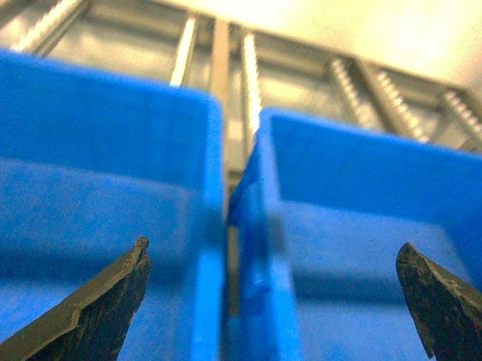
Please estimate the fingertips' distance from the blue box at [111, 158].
I estimate 343 mm.
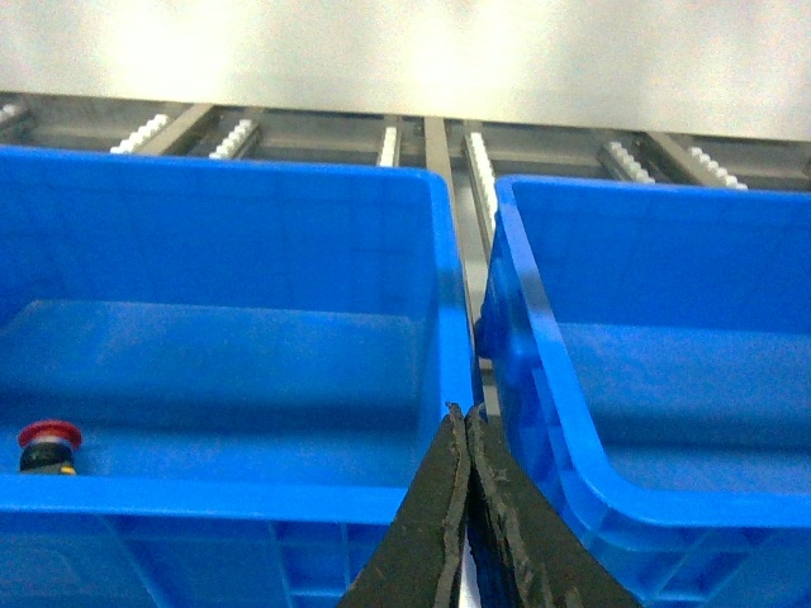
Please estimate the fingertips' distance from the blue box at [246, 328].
I estimate 436 mm.
